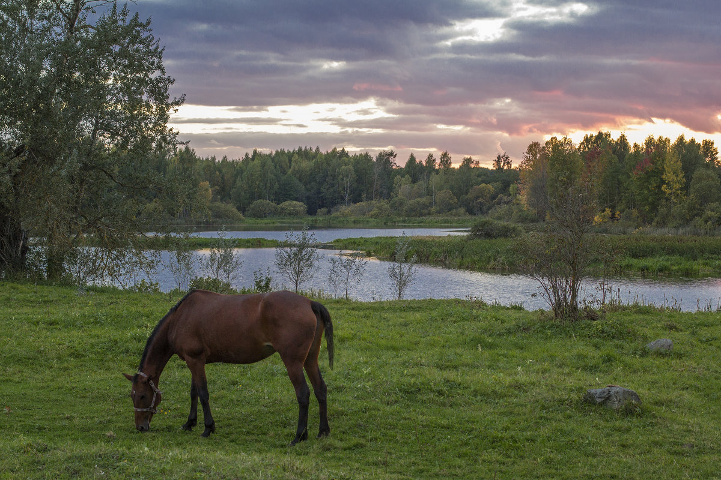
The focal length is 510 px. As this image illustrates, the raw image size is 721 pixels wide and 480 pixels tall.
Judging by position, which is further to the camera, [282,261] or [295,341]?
[282,261]

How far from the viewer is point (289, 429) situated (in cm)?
721

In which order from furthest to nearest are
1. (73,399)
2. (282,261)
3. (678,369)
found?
(282,261), (678,369), (73,399)

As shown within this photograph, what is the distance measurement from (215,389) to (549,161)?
73.0 m

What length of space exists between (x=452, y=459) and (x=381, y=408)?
1.90 metres

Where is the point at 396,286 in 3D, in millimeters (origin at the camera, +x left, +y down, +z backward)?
(-1951, 2541, -28078)

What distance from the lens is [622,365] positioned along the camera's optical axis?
10.9 metres

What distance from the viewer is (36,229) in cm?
1872

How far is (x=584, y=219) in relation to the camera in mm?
14344

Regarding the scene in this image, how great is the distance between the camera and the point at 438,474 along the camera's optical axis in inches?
232

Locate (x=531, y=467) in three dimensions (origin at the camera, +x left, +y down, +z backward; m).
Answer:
(-2.03, 2.70, -6.10)

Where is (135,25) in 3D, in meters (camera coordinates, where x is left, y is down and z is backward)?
(9.05, -8.64, -20.70)

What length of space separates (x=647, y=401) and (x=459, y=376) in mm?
3124

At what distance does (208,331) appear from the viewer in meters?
7.19

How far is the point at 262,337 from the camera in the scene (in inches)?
277

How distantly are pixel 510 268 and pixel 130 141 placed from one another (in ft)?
91.8

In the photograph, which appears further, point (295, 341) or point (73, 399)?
point (73, 399)

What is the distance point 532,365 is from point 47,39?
807 inches

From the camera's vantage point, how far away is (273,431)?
719 cm

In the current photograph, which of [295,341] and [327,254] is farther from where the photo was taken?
[327,254]

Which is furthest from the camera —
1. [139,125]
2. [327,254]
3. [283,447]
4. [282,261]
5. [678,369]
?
[327,254]

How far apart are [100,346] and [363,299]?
610 inches

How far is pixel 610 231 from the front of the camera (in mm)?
61688
